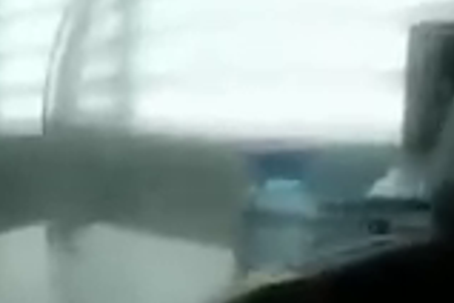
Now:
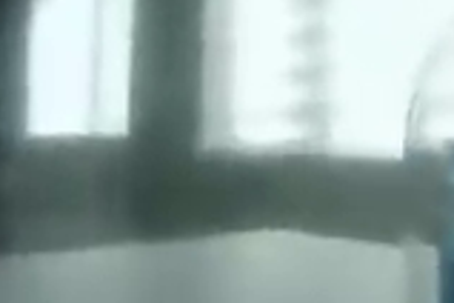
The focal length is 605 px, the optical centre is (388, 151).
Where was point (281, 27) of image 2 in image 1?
out of view
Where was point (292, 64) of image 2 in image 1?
[69, 38]
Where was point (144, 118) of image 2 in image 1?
out of view
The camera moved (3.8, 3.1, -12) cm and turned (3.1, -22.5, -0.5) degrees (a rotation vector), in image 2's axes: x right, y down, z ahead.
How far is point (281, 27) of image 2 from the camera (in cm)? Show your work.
In image 1: out of view, so can't triangulate
Depth by eye ≈ 221.1 cm
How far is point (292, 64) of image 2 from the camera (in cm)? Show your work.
In image 1: (69, 38)
Lens distortion: too large to triangulate
Depth by eye ≈ 216.6 cm
